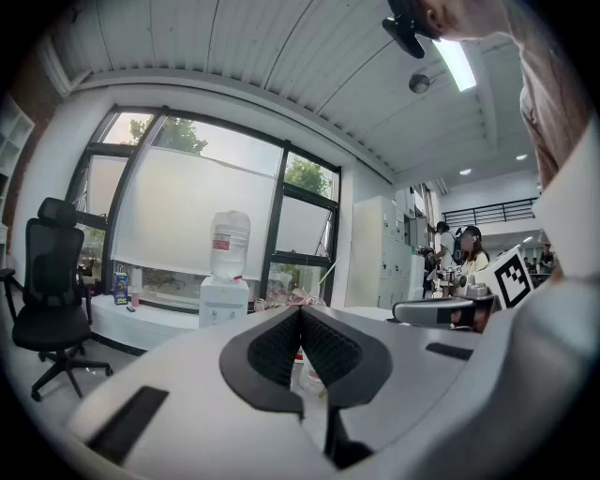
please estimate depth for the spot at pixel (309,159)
It's 189.1 cm away.
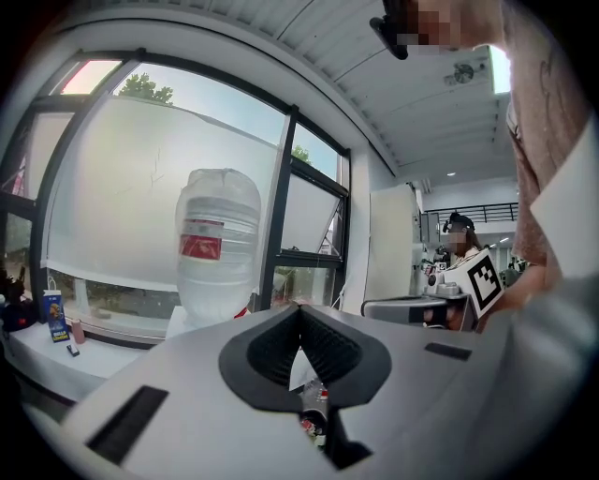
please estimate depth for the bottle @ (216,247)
It's 32.8 cm away.
